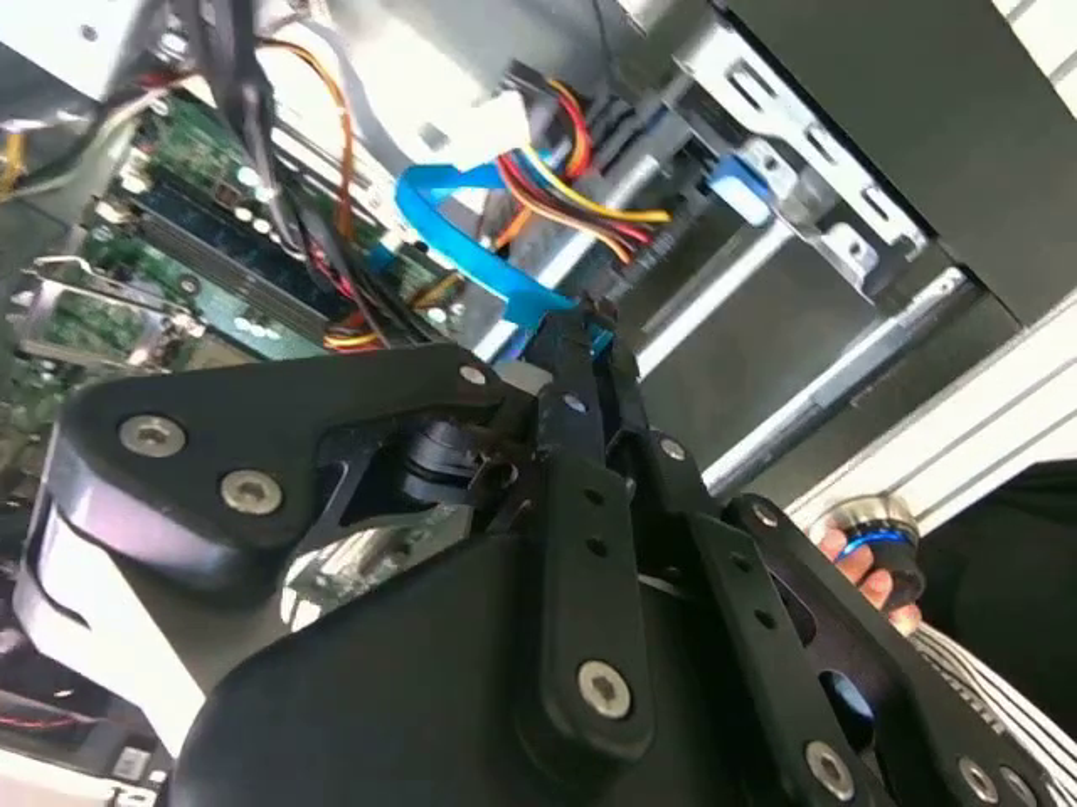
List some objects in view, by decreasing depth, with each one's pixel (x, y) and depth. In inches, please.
- green circuit board: [39, 387], 14.3 in
- green circuit board: [93, 325], 13.5 in
- green circuit board: [190, 143], 11.6 in
- white plastic connector: [105, 209], 11.5 in
- black cable bundle: [224, 47], 7.3 in
- multicolored wire bundle: [539, 190], 7.1 in
- white plastic connector: [498, 125], 7.0 in
- white plastic connector: [737, 194], 6.7 in

